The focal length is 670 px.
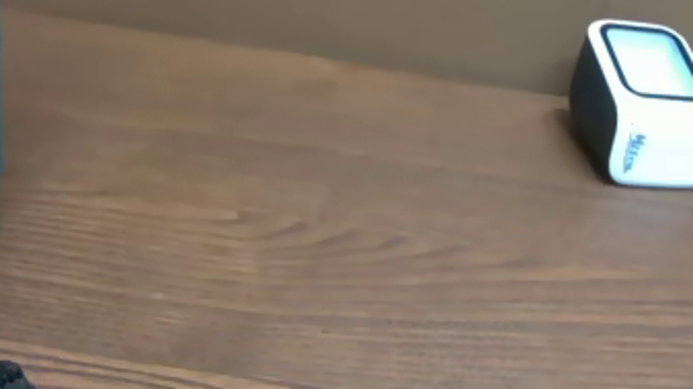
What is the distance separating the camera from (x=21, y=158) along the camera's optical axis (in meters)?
0.431

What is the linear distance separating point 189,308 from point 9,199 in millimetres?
139

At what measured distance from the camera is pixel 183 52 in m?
0.591

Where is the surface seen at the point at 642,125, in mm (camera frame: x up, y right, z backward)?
(49, 212, -461)

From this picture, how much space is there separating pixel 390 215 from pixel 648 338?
0.165 meters

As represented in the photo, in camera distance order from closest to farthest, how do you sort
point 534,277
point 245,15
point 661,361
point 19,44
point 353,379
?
point 353,379 < point 661,361 < point 534,277 < point 19,44 < point 245,15

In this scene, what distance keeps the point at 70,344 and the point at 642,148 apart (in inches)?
15.23

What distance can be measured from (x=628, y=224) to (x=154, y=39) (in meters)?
0.431

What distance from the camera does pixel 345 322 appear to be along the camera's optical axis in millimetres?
343

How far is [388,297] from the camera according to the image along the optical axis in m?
0.361

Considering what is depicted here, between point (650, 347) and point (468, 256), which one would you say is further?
point (468, 256)

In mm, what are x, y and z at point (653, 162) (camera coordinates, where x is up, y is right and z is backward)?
(23, 225, -475)

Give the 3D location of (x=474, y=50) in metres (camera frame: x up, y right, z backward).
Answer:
(0.133, 0.118, -0.602)

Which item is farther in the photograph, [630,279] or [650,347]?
[630,279]

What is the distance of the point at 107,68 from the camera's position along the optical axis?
1.802ft

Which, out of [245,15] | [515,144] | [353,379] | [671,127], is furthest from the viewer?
[245,15]

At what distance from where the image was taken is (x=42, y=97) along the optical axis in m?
0.495

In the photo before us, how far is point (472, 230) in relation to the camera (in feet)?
1.376

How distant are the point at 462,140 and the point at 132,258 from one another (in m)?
0.266

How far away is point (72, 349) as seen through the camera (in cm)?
31.1

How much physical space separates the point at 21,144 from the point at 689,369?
422 millimetres

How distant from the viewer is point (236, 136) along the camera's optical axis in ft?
1.584
